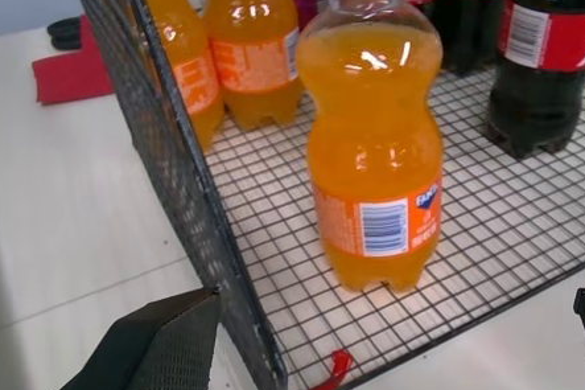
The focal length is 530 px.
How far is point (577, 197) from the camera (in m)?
0.324
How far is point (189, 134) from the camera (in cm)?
14.6
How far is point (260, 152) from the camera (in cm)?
36.0
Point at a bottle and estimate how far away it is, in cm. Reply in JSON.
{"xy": [370, 50], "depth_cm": 18.9}
